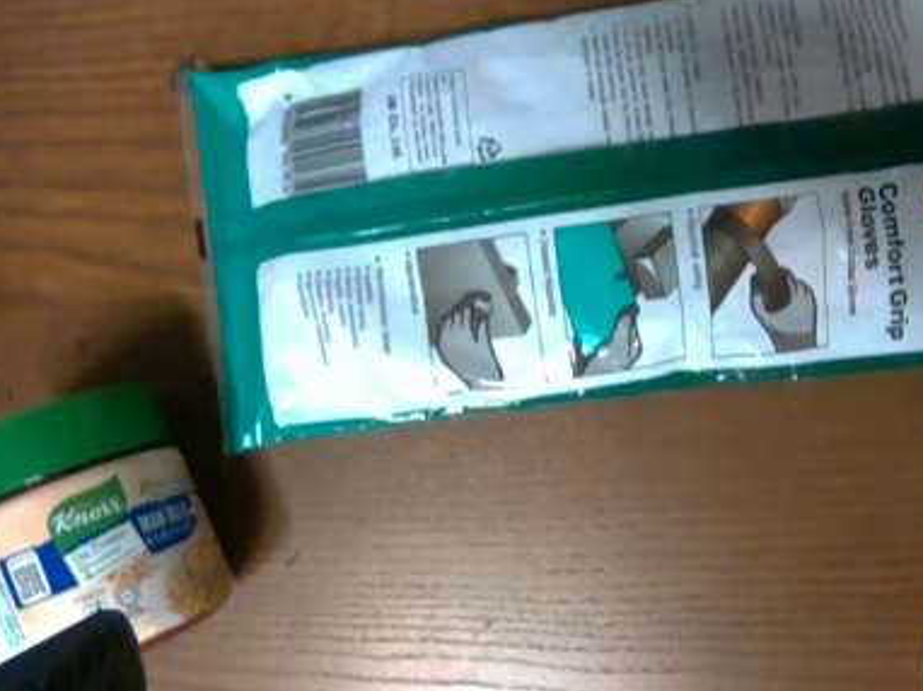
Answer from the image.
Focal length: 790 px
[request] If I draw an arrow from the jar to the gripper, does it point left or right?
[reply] right
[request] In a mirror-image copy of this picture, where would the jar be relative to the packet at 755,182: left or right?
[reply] right
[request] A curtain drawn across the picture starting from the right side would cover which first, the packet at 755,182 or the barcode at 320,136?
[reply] the packet
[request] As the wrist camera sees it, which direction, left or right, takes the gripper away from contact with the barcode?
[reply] right
